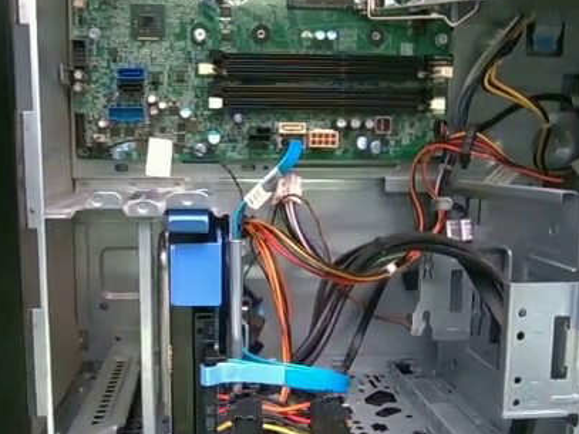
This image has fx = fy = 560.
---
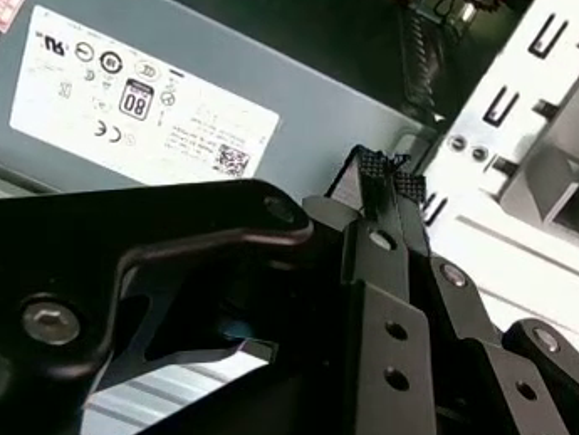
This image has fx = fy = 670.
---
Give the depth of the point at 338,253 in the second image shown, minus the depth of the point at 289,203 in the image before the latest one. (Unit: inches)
-10.1 inches
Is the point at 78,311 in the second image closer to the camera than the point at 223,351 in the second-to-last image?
yes
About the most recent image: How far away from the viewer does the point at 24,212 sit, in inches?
about 3.4 inches
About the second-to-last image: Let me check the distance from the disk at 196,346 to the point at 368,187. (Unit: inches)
about 7.9 inches
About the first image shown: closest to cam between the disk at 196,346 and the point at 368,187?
the disk at 196,346
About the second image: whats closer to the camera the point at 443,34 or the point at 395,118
the point at 395,118
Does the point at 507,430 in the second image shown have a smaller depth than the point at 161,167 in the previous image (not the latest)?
yes
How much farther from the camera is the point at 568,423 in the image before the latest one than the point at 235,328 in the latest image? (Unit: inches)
6.3 inches
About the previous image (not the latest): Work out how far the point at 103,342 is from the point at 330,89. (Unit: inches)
about 9.3 inches
